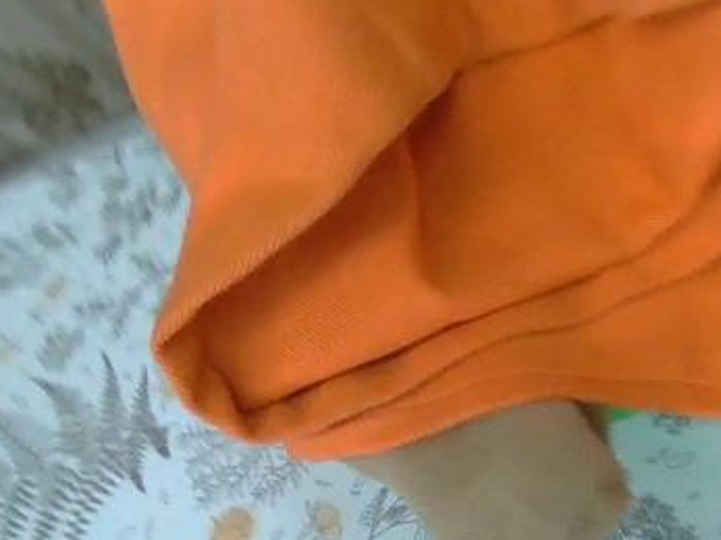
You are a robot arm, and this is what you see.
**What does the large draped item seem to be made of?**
It seems to be made of woven fabric.

**Guess how far point column 171, row 194 is from the lens. Report lengths in cm.**
44.0

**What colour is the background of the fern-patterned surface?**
It is pale blue or white.

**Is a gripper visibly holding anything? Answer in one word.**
No

**What is the true 3D distance from the spot at column 520, row 507 to point column 38, row 111? Report lengths in cm.**
39.3

